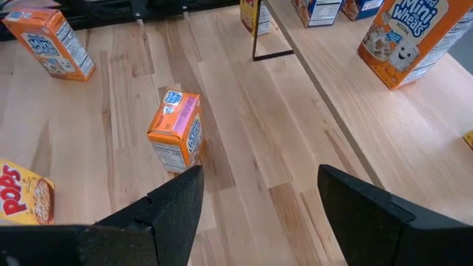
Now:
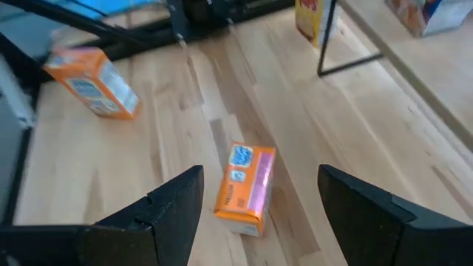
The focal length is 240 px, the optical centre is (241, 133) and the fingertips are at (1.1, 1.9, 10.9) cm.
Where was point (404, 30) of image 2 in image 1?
[301, 22]
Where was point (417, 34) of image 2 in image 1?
[306, 25]
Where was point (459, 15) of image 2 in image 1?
[330, 15]
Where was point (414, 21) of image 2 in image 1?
[304, 16]
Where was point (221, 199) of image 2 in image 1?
[153, 124]
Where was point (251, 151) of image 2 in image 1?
[181, 95]
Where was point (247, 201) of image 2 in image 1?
[173, 125]
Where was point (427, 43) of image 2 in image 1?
[313, 32]
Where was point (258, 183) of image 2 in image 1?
[182, 115]
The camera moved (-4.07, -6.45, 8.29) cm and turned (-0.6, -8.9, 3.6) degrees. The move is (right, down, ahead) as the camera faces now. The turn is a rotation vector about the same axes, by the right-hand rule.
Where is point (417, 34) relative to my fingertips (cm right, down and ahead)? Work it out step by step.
In image 1: (306, 25)
Lens distortion: small
Without the rotation = (306, 25) rotated by (0.6, 8.9, -3.6) degrees = (341, 11)
Disparity in x = 341 - 417 = -76 px
Pixels from centre = 341 - 241 = 100 px
Depth = (focal length * move right - pixels from centre * move ahead) / disparity = (240 * (-4.07) - 100 * 8.29) / (-76) = (-976.8 - 829) / (-76) = -1805.8 / (-76) = 23.8 cm
Right of the camera ~ 17.6 cm
Down from the camera ~ -10.0 cm
Offset = (right, down, depth) - fingertips = (17.6, -10.0, 23.8) - (1.1, 1.9, 10.9) = (16.5, -11.9, 12.9) cm
Between the fingers? no
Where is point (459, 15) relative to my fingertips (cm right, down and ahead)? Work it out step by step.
In image 1: (330, 15)
Lens distortion: small
Without the rotation = (330, 15) rotated by (0.6, 8.9, -3.6) degrees = (367, -4)
Disparity in x = 367 - 459 = -92 px
Pixels from centre = 367 - 241 = 126 px
Depth = (focal length * move right - pixels from centre * move ahead) / disparity = (240 * (-4.07) - 126 * 8.29) / (-92) = (-976.8 - 1044.54) / (-92) = -2021.34 / (-92) = 22.0 cm
Right of the camera ~ 20.1 cm
Down from the camera ~ -11.0 cm
Offset = (right, down, depth) - fingertips = (20.1, -11.0, 22.0) - (1.1, 1.9, 10.9) = (19.0, -12.9, 11.1) cm
Between the fingers? no
